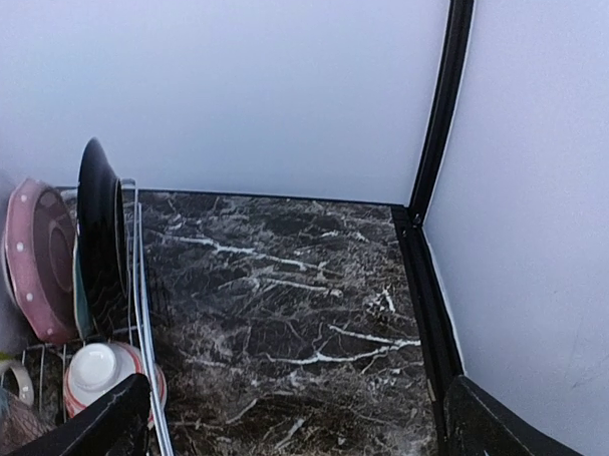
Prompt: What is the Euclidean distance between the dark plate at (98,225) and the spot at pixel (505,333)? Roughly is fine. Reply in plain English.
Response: I get 431 millimetres.

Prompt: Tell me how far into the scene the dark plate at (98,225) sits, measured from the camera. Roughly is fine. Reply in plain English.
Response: About 272 millimetres.

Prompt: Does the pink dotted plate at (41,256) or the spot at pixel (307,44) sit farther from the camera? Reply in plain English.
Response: The spot at pixel (307,44), it's more distant.

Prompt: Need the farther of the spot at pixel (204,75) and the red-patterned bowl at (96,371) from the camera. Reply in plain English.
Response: The spot at pixel (204,75) is more distant.

